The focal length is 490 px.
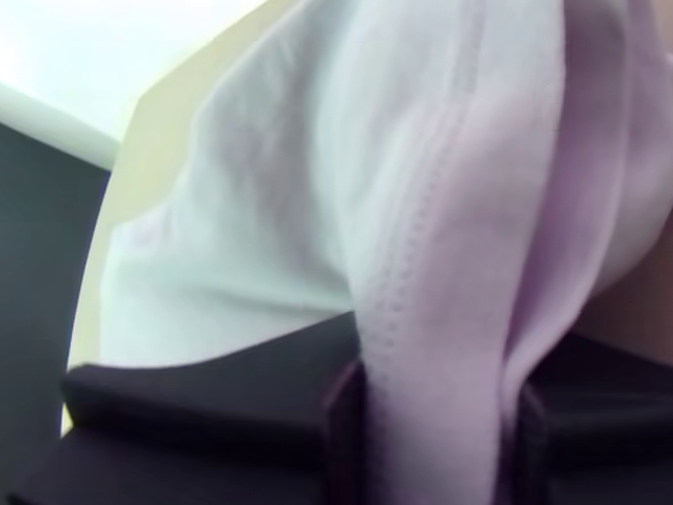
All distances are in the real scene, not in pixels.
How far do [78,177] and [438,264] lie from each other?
5.596ft

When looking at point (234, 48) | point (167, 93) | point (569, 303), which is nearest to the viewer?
point (569, 303)

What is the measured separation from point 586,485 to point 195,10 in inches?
17.84

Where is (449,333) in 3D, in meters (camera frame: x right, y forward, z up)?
(0.015, 0.065, -0.011)

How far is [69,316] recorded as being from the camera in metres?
1.473

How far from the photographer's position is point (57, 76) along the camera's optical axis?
25.97 inches

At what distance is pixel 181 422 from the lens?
4.3 centimetres

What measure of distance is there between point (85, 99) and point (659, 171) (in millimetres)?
864

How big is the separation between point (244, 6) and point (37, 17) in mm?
331

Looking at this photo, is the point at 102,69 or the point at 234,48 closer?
the point at 234,48

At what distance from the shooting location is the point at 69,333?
1.468 m

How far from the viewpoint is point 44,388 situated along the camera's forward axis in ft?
4.582

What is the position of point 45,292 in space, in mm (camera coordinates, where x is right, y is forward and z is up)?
(-990, 1424, -168)

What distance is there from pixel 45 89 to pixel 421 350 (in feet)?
3.022

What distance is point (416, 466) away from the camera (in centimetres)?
6.4

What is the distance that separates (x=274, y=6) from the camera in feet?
0.991

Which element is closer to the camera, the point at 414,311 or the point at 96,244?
the point at 414,311

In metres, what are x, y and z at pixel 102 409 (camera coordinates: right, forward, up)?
(-0.025, 0.045, -0.017)

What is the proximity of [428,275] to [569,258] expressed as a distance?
0.021 m

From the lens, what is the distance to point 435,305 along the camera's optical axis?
6.6 centimetres

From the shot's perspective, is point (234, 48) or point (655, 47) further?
point (234, 48)

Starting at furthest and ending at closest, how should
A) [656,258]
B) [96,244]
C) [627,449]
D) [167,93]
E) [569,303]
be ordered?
1. [96,244]
2. [167,93]
3. [656,258]
4. [569,303]
5. [627,449]

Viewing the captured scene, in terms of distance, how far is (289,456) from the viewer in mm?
43
